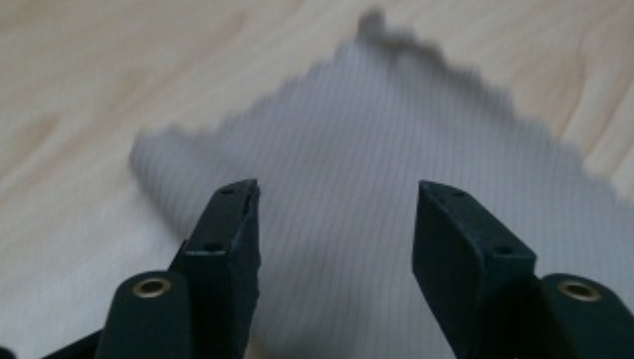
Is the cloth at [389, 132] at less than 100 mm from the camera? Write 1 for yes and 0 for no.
0

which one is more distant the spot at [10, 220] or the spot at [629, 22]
the spot at [629, 22]

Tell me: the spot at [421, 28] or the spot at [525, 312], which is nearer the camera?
the spot at [525, 312]

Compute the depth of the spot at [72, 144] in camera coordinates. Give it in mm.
around 149 mm

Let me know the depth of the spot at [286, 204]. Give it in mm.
around 143 mm

